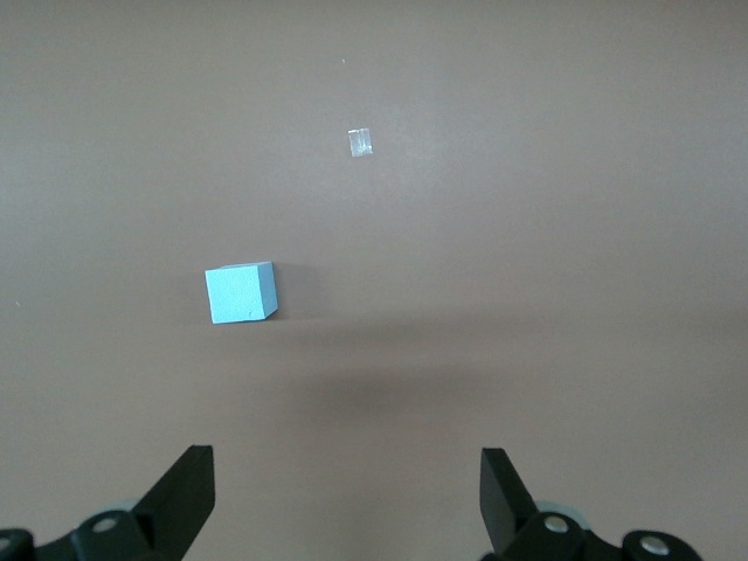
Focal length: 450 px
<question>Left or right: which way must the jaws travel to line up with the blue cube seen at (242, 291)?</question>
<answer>left</answer>
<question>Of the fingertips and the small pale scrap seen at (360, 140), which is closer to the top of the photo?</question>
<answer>the small pale scrap seen at (360, 140)</answer>
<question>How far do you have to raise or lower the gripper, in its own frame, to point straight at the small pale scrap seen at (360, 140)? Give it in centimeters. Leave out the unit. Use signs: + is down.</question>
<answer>-19.8</answer>
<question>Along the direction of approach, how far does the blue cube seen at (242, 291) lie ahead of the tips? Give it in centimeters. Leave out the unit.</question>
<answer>33.8</answer>
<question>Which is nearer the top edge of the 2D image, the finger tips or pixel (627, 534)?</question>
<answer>the finger tips</answer>
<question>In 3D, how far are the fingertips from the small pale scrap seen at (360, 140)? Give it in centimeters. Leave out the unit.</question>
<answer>42.8</answer>
